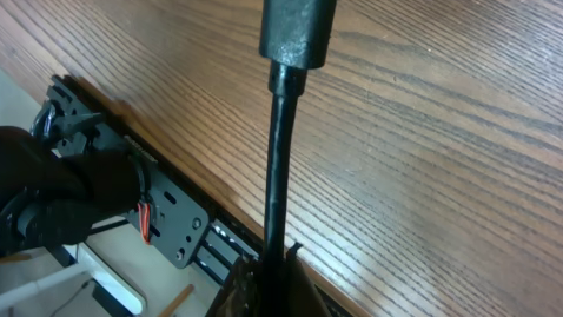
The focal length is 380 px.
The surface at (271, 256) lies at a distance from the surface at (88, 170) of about 26.7 centimetres.
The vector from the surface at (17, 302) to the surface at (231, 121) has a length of 178.5 centimetres.
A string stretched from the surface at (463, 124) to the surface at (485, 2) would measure 8.0 centimetres.
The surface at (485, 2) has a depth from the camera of 24.3 centimetres.
